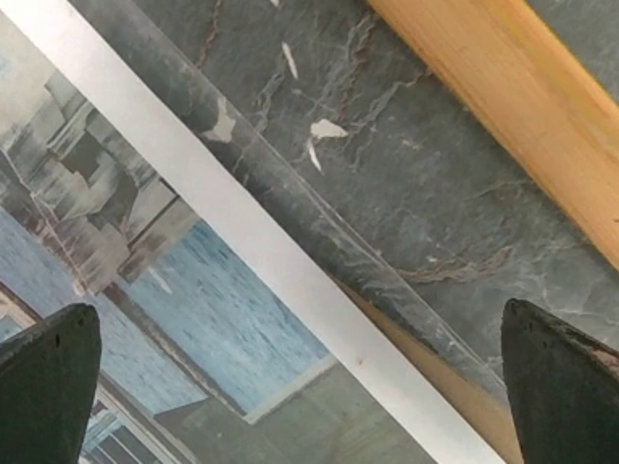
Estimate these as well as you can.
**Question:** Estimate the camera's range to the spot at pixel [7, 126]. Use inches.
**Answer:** The camera is 6.8 inches from the spot at pixel [7, 126].

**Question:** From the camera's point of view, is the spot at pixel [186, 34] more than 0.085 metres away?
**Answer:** yes

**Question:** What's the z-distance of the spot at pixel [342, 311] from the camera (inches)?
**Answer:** Close to 6.7 inches.

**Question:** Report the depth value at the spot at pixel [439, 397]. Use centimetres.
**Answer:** The camera is 17.1 centimetres from the spot at pixel [439, 397].

